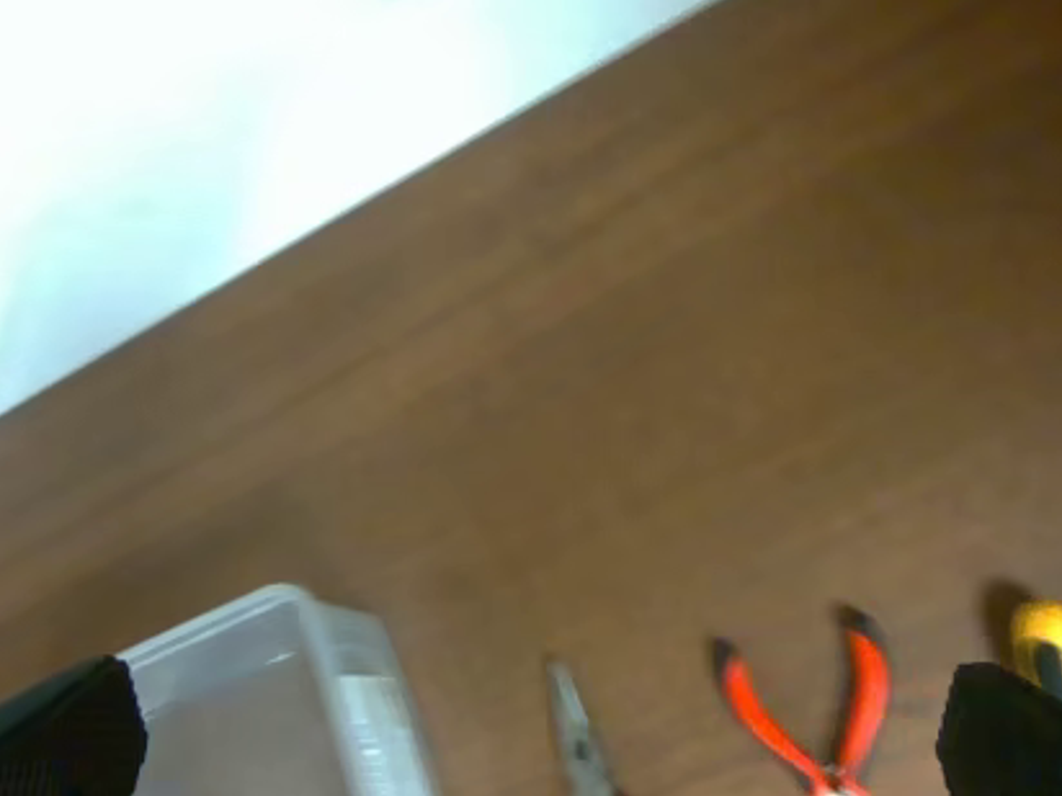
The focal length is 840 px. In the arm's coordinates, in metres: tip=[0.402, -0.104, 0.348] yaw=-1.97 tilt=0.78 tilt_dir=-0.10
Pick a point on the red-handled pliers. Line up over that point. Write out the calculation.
Red-handled pliers: pixel (836, 789)
Going straight down, the gripper lands at: (736, 673)
Error right in the image ~ 0.043 m
Error up in the image ~ -0.051 m
Image right, in the arm's axes = (cos(yaw), sin(yaw)) = (cos(-1.97), sin(-1.97)) = (-0.389, -0.921)
Image up, in the arm's axes = (-sin(yaw), cos(yaw)) = (0.921, -0.389)
Move = error right * image right + error up * image up = 0.043 * (-0.389, -0.921) + (-0.051) * (0.921, -0.389) = (-0.064, -0.020) m
Target = tip + move = (0.402, -0.104) + (-0.064, -0.020) = (0.338, -0.124) m
Distance to move = sqrt((-0.064)**2 + (-0.020)**2) = 0.067 m
Already lined up (within 0.02 m)? 0.067 >= 0.02, so no
